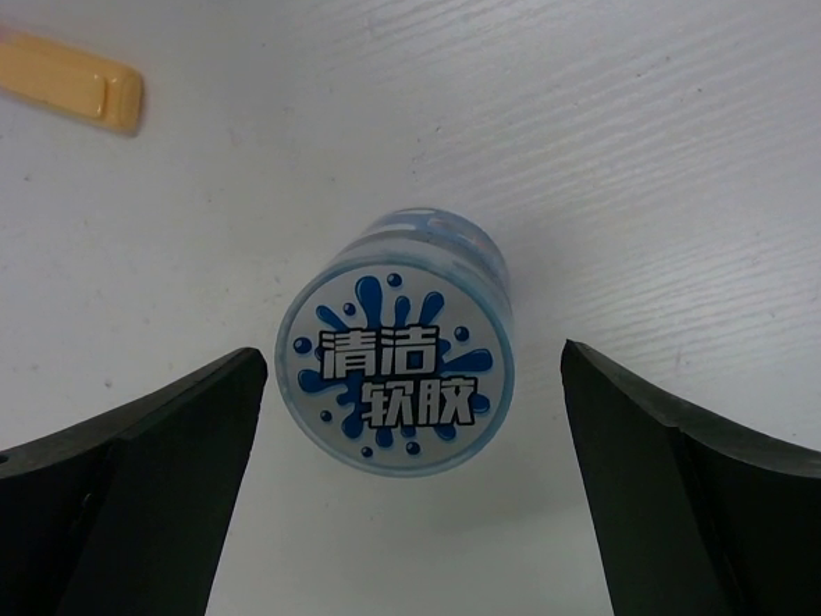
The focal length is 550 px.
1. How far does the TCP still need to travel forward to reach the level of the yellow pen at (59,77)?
3.7 in.
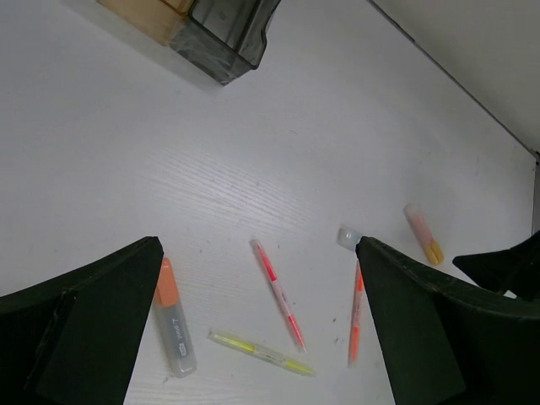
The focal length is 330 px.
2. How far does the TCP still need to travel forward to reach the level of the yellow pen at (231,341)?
1.2 in.
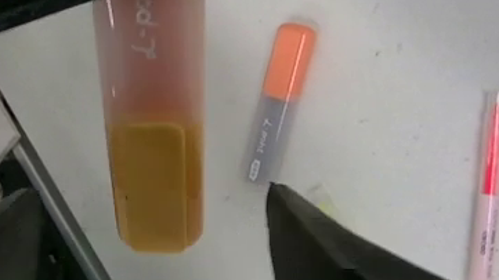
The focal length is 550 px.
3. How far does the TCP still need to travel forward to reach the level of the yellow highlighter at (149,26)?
0.4 in.
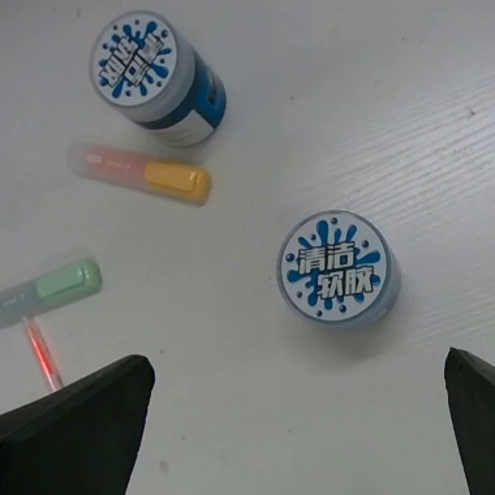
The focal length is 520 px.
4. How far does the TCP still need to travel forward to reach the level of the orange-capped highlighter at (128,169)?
9.3 in.
